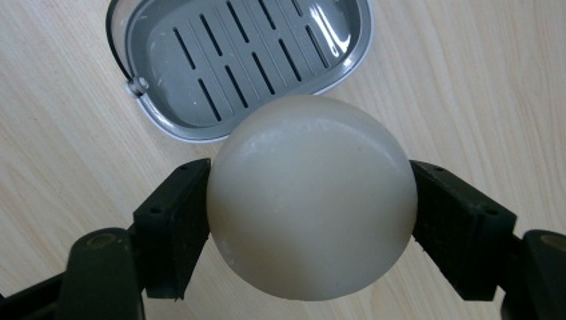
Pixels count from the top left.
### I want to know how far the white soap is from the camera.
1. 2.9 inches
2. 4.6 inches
1

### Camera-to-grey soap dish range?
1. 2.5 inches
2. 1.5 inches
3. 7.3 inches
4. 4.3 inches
3

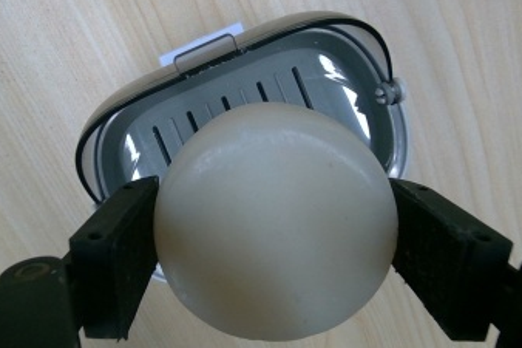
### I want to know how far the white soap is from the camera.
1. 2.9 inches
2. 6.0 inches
1

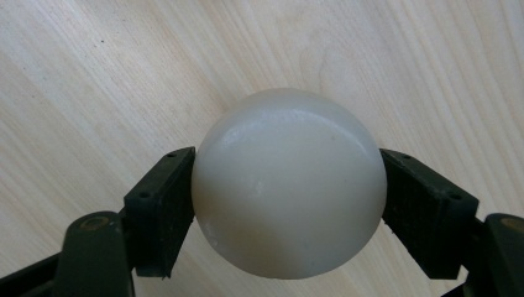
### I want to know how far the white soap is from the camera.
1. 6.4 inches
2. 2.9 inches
2

